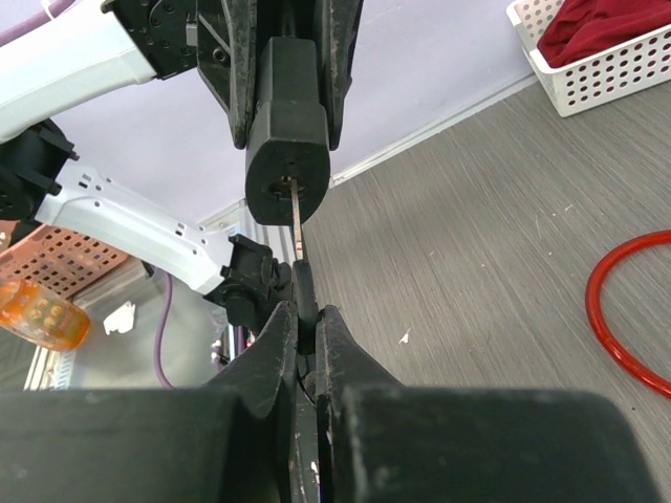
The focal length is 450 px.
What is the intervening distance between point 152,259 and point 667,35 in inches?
25.05

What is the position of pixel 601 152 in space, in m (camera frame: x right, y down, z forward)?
(0.325, -0.122, 0.568)

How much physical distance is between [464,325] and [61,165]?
0.450 meters

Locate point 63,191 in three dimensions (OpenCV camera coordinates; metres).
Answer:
(-0.254, -0.057, 0.411)

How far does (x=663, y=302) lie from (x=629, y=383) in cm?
8.8

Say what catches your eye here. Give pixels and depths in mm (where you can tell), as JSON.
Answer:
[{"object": "black lock", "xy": [287, 126], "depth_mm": 144}, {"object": "key", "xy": [296, 220]}]

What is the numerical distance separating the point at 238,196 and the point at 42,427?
2.789ft

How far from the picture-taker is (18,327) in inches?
28.73

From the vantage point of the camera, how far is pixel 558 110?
0.617 meters

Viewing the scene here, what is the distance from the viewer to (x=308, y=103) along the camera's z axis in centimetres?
15.0

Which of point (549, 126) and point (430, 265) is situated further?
point (549, 126)

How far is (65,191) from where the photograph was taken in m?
0.412

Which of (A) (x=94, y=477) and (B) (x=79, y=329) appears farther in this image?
(B) (x=79, y=329)

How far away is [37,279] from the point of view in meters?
0.864

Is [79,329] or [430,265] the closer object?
[430,265]

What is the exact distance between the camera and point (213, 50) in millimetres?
210

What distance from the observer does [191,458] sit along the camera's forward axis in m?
0.031

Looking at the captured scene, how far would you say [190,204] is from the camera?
33.33 inches
